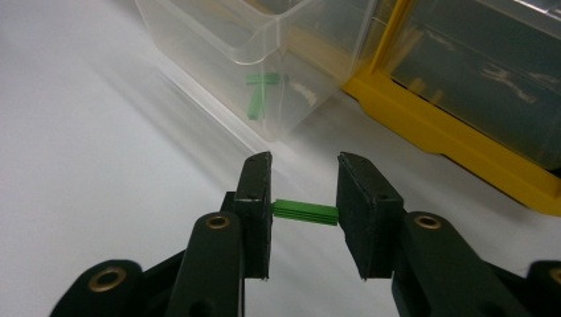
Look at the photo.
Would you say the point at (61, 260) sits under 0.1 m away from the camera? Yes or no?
no
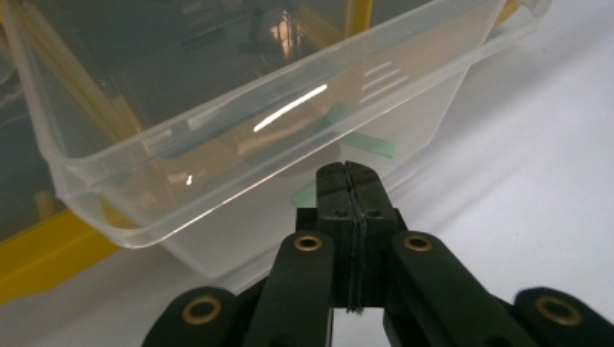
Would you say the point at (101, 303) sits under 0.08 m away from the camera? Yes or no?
no
